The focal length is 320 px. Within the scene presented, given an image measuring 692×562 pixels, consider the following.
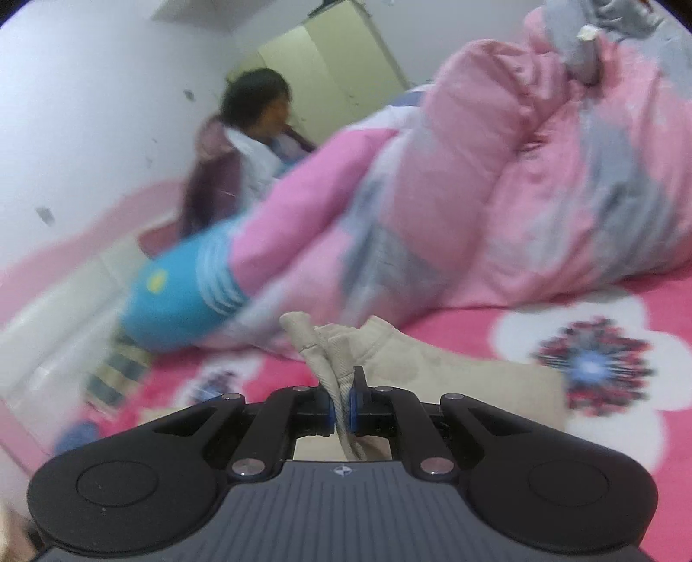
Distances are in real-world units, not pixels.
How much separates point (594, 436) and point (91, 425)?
93.1cm

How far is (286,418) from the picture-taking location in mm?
78

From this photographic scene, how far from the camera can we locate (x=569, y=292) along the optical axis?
311mm

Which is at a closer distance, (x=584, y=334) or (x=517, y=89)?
(x=584, y=334)

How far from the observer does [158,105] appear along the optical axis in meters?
1.317

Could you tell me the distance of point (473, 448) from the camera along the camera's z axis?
2.55 inches

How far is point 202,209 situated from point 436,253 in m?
0.741

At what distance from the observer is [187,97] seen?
1491 millimetres

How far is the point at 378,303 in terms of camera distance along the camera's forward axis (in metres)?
0.409

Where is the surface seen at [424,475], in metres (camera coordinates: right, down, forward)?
(0.016, 0.034, 0.055)

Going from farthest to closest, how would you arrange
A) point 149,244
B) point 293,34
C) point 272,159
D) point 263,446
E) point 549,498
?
point 293,34
point 149,244
point 272,159
point 263,446
point 549,498

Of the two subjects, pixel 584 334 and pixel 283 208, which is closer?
pixel 584 334

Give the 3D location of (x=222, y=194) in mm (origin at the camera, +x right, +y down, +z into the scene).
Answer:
(-336, -292, 840)

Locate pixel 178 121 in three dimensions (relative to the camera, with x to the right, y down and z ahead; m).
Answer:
(-0.898, -0.969, 1.424)

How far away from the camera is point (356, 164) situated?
1.616 feet

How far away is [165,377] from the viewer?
69.8 cm

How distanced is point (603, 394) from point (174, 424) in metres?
0.302

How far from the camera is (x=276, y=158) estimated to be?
0.926m

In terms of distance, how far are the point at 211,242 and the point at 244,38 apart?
7.831 feet

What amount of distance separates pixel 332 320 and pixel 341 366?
0.944 ft

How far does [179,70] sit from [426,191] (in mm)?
1994

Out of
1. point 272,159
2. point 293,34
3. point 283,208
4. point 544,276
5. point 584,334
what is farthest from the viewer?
point 293,34

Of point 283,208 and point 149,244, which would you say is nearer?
point 283,208
